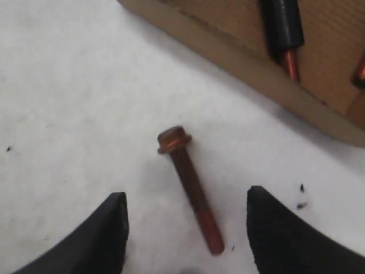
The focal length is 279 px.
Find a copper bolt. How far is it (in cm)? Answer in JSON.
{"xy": [190, 188], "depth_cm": 15.9}
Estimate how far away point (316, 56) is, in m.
0.168
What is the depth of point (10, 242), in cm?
16.5
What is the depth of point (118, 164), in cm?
16.5
